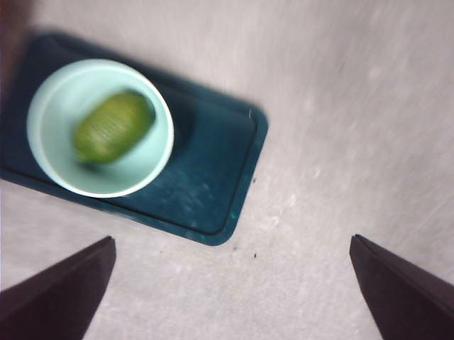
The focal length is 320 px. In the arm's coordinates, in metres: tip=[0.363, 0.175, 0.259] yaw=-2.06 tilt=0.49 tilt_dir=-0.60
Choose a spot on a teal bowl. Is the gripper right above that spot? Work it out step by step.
Teal bowl: at (78, 86)
Where the gripper would land: (220, 220)
Offset right in the picture ≈ -0.132 m
Offset up in the picture ≈ 0.122 m
Picture right, in the arm's axes = (cos(yaw), sin(yaw)) = (cos(-2.06), sin(-2.06)) = (-0.470, -0.883)
Picture up, in the arm's axes = (-sin(yaw), cos(yaw)) = (0.883, -0.470)
Move = offset right · picture right + offset up · picture up = -0.132 · (-0.470, -0.883) + 0.122 · (0.883, -0.470) = (0.170, 0.059) m
Goal = tip + move = (0.363, 0.175) + (0.170, 0.059) = (0.533, 0.234) m
Distance to move = √(0.170² + 0.059²) = 0.180 m
Lined up (within 0.02 m)? 0.180 ≥ 0.02, so no
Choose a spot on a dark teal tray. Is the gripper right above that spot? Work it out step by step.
Dark teal tray: at (193, 202)
Where the gripper would land: (220, 220)
Offset right in the picture ≈ -0.030 m
Offset up in the picture ≈ 0.019 m
Picture right, in the arm's axes = (cos(yaw), sin(yaw)) = (cos(-2.06), sin(-2.06)) = (-0.470, -0.883)
Picture up, in the arm's axes = (-sin(yaw), cos(yaw)) = (0.883, -0.470)
Move = offset right · picture right + offset up · picture up = -0.030 · (-0.470, -0.883) + 0.019 · (0.883, -0.470) = (0.031, 0.018) m
Goal = tip + move = (0.363, 0.175) + (0.031, 0.018) = (0.394, 0.193) m
Distance to move = √(0.031² + 0.018²) = 0.036 m
Lined up (within 0.02 m)? 0.036 ≥ 0.02, so no
